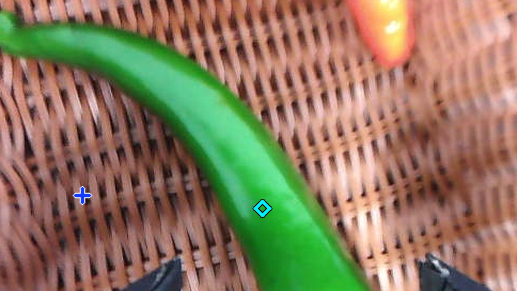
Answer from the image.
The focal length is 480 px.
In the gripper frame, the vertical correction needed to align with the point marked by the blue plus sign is 0.7 centimeters up.
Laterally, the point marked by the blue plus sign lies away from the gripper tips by 7.5 centimeters to the left.
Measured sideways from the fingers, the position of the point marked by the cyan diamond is 1.2 centimeters to the left.
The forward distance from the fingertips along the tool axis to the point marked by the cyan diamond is 1.3 centimeters.
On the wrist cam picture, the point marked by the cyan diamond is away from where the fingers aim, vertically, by 1.3 centimeters up.
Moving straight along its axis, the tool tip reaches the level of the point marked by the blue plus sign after 3.8 centimeters.
